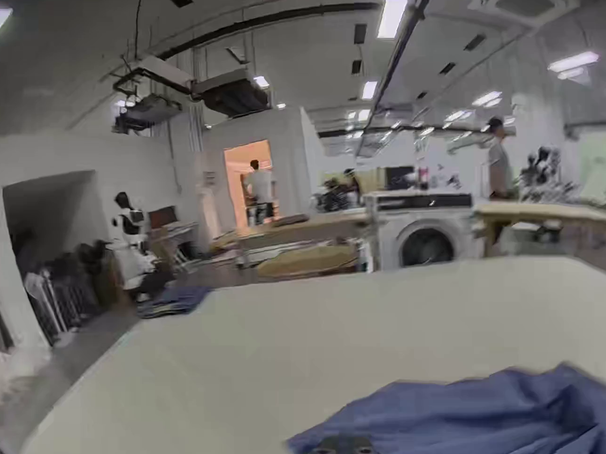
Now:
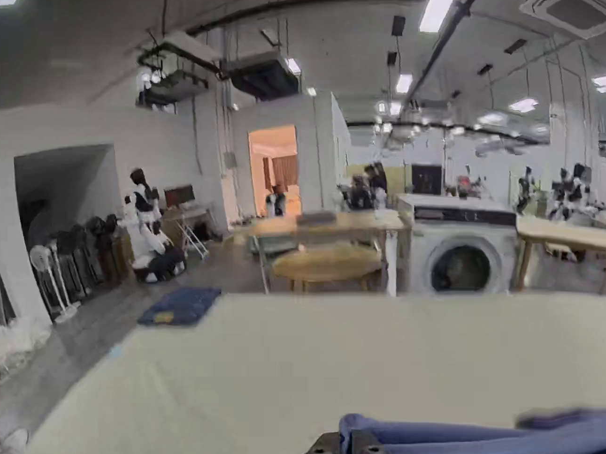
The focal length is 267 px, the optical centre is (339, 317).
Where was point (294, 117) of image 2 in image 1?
[267, 132]
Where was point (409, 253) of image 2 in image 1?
[377, 241]
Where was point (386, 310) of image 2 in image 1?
[361, 284]
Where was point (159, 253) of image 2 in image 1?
[149, 272]
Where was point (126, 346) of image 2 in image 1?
[127, 338]
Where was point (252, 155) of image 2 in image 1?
[229, 172]
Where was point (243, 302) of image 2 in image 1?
[232, 291]
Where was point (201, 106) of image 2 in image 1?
[176, 128]
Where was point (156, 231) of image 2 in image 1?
[144, 252]
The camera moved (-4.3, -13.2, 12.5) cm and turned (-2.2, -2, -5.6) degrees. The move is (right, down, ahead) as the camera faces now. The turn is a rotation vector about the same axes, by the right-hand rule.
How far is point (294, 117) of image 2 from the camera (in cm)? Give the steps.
Same point in image 1: (267, 132)
Lens distortion: too large to triangulate
Depth by eye ≈ 476.1 cm
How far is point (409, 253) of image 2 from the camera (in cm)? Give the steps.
Same point in image 1: (377, 241)
Lens distortion: small
With the camera's turn undone = (377, 241) rotated by (2.2, 2, 5.6) degrees = (395, 234)
Disparity in y = 234 - 253 = -19 px
Pixels from centre = 234 - 317 = -83 px
Depth = (focal length * move down - pixels from centre * move ahead) / disparity = (267 * (-13.2) - (-83) * 12.5) / (-19) = (-3524.4 - (-1037.5)) / (-19) = -2486.9 / (-19) = 130.9 cm
